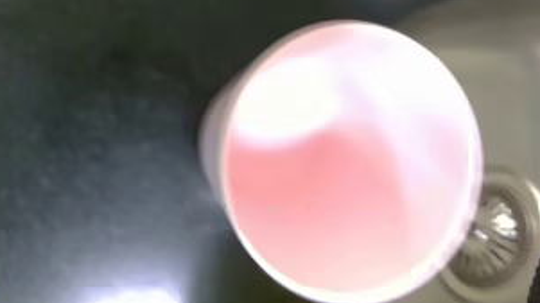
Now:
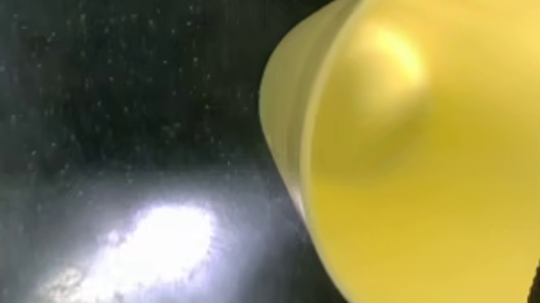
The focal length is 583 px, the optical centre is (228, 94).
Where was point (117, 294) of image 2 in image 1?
out of view
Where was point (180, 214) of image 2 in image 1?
out of view
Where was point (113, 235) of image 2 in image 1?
out of view
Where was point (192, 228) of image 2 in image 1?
out of view
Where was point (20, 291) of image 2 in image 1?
out of view
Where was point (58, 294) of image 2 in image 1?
out of view
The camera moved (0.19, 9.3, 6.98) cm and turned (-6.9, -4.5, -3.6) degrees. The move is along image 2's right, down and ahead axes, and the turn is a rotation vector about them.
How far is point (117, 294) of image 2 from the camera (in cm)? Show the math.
In image 1: out of view, so can't triangulate
Depth ≈ 17.7 cm
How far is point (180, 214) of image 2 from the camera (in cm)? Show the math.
In image 1: out of view, so can't triangulate
Depth ≈ 17.8 cm
